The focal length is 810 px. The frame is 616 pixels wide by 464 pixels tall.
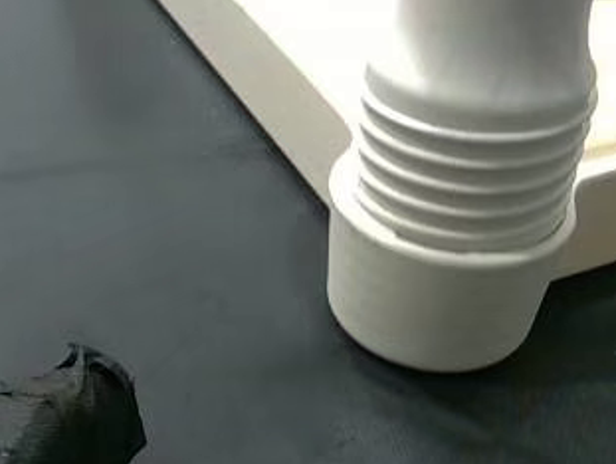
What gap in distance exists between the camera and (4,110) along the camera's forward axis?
0.28 meters

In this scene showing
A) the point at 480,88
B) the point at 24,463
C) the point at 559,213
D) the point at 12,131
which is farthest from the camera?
the point at 12,131

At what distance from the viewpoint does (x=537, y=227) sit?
15.7 cm

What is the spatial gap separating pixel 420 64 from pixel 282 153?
127mm

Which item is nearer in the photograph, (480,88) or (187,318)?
(480,88)

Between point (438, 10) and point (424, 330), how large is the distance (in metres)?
0.07

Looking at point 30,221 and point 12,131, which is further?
point 12,131

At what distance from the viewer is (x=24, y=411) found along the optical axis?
3.18 inches

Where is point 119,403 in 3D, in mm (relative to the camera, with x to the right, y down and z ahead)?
(-23, 21, 99)

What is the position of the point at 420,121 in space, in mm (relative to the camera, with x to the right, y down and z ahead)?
(20, -19, 145)

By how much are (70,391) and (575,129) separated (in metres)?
0.10

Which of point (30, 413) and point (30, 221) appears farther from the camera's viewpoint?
point (30, 221)

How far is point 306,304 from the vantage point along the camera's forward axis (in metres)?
0.21

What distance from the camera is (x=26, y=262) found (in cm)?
21.6

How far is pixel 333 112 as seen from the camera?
197 mm

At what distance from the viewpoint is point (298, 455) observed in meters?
0.17

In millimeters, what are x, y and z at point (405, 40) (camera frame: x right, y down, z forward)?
(17, -34, 145)

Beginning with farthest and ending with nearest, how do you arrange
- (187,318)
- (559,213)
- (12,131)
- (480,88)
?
(12,131), (187,318), (559,213), (480,88)

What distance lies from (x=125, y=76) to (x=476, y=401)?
0.19m

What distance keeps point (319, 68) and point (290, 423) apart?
0.09 meters

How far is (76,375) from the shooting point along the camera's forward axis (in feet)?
0.30

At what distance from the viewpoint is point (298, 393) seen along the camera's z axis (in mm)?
183
